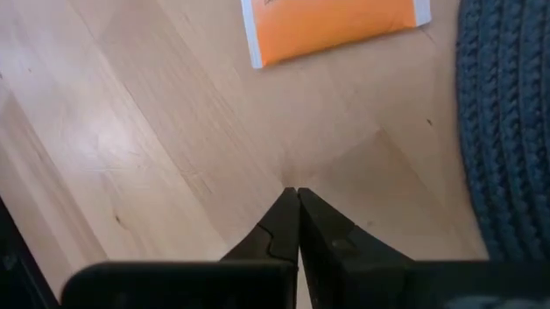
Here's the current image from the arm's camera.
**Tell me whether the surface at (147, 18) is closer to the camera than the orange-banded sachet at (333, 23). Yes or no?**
No.

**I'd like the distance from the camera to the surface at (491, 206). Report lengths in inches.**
3.6 in.

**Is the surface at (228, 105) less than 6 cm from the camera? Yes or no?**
No.

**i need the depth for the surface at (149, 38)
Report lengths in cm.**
14.3 cm.

